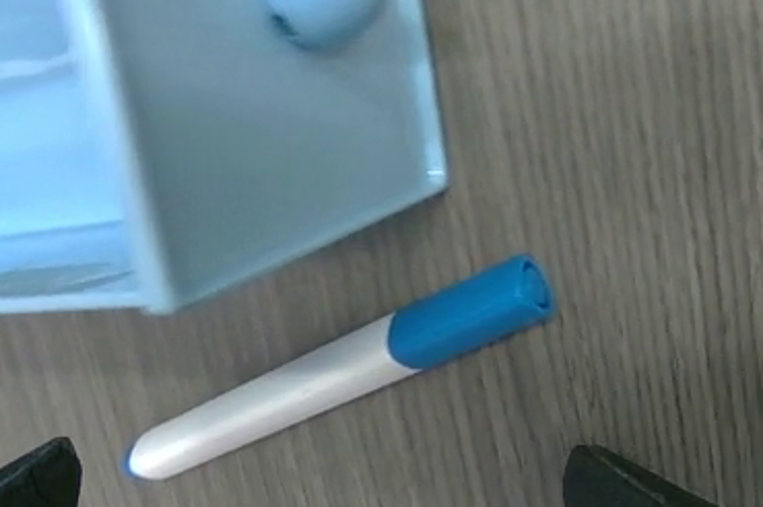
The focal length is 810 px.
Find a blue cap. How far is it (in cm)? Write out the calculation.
Pixel: (506, 297)
Edge pixels: (387, 348), (547, 281)
Size in the image = √((547 - 387)² + (348 - 281)²) = 173 px
Real size ≈ 3.2 cm
Distance from the camera = focal length × real size / size in the image = 810 × 3.2 / 173 = 15.0 cm
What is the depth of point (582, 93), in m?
0.134
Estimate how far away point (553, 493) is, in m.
0.158
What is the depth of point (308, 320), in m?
0.177
